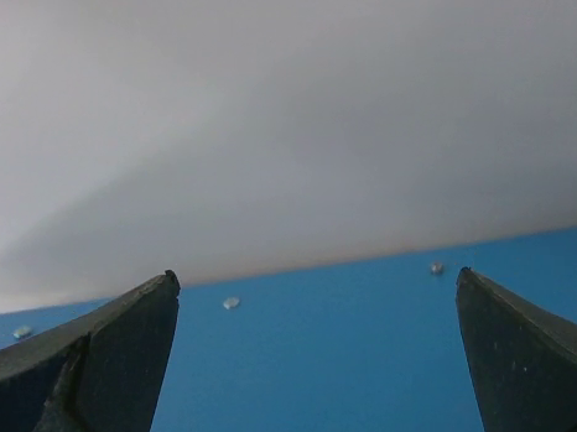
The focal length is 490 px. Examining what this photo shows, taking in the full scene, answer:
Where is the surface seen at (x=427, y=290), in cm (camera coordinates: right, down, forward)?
(8.7, 4.6, 29.6)

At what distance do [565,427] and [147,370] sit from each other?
0.306ft

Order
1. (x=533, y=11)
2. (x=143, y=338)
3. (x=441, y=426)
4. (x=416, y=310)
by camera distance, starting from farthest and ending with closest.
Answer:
(x=533, y=11) → (x=416, y=310) → (x=441, y=426) → (x=143, y=338)

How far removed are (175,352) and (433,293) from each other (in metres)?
0.157

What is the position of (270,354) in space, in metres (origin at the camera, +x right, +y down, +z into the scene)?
(-0.009, 0.075, 0.264)

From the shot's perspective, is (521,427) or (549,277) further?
(549,277)

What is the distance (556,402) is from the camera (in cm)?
8.1

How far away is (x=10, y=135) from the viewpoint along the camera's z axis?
0.336 m

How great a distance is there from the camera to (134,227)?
355mm

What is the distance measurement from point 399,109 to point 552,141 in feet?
0.379

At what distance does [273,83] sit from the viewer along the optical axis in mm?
324

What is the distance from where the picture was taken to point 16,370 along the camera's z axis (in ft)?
0.252

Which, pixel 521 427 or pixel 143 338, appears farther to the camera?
pixel 143 338

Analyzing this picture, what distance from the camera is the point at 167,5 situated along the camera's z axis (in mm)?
310

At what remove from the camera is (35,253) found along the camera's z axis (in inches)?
14.26

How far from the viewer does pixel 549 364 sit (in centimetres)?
8.4

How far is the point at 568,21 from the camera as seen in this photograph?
309mm

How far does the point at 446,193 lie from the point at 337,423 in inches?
7.88

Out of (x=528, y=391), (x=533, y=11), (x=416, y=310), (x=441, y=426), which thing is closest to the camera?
(x=528, y=391)

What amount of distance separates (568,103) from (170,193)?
288 mm

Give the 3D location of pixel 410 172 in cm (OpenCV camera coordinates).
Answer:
(8.8, -3.1, 34.3)

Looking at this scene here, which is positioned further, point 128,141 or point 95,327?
point 128,141

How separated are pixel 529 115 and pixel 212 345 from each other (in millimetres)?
262
